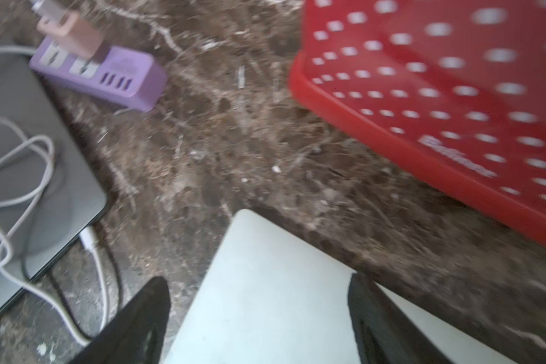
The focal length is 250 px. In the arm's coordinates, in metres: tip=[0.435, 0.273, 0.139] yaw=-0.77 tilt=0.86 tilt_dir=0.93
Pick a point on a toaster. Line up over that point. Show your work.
Toaster: pixel (463, 59)
Going straight down, the gripper lands at: (279, 271)
Error right in the picture ≈ 0.090 m
Error up in the picture ≈ 0.087 m
Picture right, in the arm's axes = (cos(yaw), sin(yaw)) = (cos(-0.77), sin(-0.77)) = (0.718, -0.696)
Picture up, in the arm's axes = (-sin(yaw), cos(yaw)) = (0.696, 0.718)
Move = error right × picture right + error up × picture up = 0.090 × (0.718, -0.696) + 0.087 × (0.696, 0.718) = (0.125, 0.000) m
Target = tip + move = (0.435, 0.273) + (0.125, 0.000) = (0.560, 0.273) m
Distance to move = √(0.125² + 0.000²) = 0.125 m
Lined up before the move (within 0.02 m)? 0.125 ≥ 0.02, so no
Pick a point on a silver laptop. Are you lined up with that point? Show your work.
Silver laptop: pixel (269, 310)
Going straight down, the gripper lands at: (279, 271)
Error right in the picture ≈ -0.007 m
Error up in the picture ≈ -0.024 m
Picture right, in the arm's axes = (cos(yaw), sin(yaw)) = (cos(-0.77), sin(-0.77)) = (0.718, -0.696)
Picture up, in the arm's axes = (-sin(yaw), cos(yaw)) = (0.696, 0.718)
Move = error right × picture right + error up × picture up = -0.007 × (0.718, -0.696) + (-0.024) × (0.696, 0.718) = (-0.022, -0.012) m
Target = tip + move = (0.435, 0.273) + (-0.022, -0.012) = (0.413, 0.261) m
Distance to move = √((-0.022)² + (-0.012)²) = 0.025 m
Lined up (within 0.02 m)? 0.025 ≥ 0.02, so no
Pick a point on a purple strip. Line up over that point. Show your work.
Purple strip: pixel (129, 82)
Going straight down, the gripper lands at: (279, 271)
Error right in the picture ≈ -0.148 m
Error up in the picture ≈ 0.163 m
Picture right, in the arm's axes = (cos(yaw), sin(yaw)) = (cos(-0.77), sin(-0.77)) = (0.718, -0.696)
Picture up, in the arm's axes = (-sin(yaw), cos(yaw)) = (0.696, 0.718)
Move = error right × picture right + error up × picture up = -0.148 × (0.718, -0.696) + 0.163 × (0.696, 0.718) = (0.007, 0.220) m
Target = tip + move = (0.435, 0.273) + (0.007, 0.220) = (0.442, 0.493) m
Distance to move = √(0.007² + 0.220²) = 0.220 m
Lined up before the move (within 0.02 m)? 0.220 ≥ 0.02, so no
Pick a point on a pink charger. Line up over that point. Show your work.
Pink charger: pixel (75, 34)
Going straight down, the gripper lands at: (279, 271)
Error right in the picture ≈ -0.184 m
Error up in the picture ≈ 0.190 m
Picture right, in the arm's axes = (cos(yaw), sin(yaw)) = (cos(-0.77), sin(-0.77)) = (0.718, -0.696)
Picture up, in the arm's axes = (-sin(yaw), cos(yaw)) = (0.696, 0.718)
Move = error right × picture right + error up × picture up = -0.184 × (0.718, -0.696) + 0.190 × (0.696, 0.718) = (0.000, 0.264) m
Target = tip + move = (0.435, 0.273) + (0.000, 0.264) = (0.435, 0.537) m
Distance to move = √(0.000² + 0.264²) = 0.264 m
Lined up before the move (within 0.02 m)? 0.264 ≥ 0.02, so no
